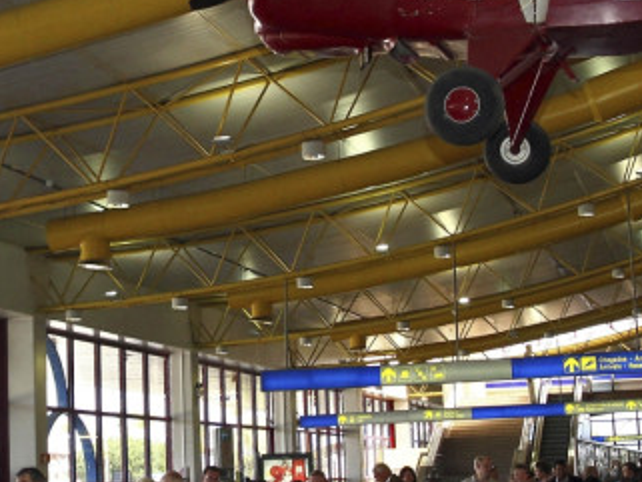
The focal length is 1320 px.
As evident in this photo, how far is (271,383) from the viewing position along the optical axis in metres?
24.0

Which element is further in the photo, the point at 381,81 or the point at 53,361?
the point at 53,361

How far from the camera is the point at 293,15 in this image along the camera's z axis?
21.7ft

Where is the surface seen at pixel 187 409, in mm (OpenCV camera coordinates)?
(-3291, 4130, 32222)

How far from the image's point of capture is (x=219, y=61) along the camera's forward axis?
53.0 ft

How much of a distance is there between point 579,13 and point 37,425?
20.7m

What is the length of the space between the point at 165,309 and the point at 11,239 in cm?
699

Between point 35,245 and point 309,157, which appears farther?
point 35,245

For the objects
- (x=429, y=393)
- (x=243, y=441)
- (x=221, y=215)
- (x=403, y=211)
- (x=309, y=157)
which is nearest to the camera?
(x=309, y=157)

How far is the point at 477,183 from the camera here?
81.3ft

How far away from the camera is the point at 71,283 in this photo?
26343 millimetres

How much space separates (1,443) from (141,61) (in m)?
11.4

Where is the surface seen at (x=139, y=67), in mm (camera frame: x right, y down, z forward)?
(-2274, -2170, 16642)

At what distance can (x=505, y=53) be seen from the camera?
626 centimetres

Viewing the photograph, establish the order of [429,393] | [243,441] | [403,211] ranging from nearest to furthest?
[403,211], [243,441], [429,393]

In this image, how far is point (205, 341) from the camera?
3289 centimetres

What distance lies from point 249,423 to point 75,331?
10.8 meters

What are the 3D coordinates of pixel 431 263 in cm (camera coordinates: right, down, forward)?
(217, 44, 2585)

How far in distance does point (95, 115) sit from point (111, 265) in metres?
4.11

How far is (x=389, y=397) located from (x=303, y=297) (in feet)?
79.1

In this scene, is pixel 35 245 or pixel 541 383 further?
pixel 541 383

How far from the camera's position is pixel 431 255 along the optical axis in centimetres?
2579

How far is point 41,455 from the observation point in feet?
81.8
